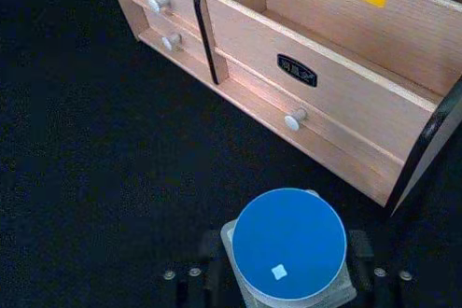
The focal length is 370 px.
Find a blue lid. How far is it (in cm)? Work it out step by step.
Location: (289, 238)
Opposite edges: (232, 244), (345, 244)
Size in the image = 345 - 232 = 113 px
Real size ≈ 4.6 cm
Depth = focal length * real size / size in the image = 370 * 4.6 / 113 = 15.1 cm
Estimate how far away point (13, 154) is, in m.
0.280
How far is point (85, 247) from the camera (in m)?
0.233
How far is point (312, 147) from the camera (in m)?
0.258
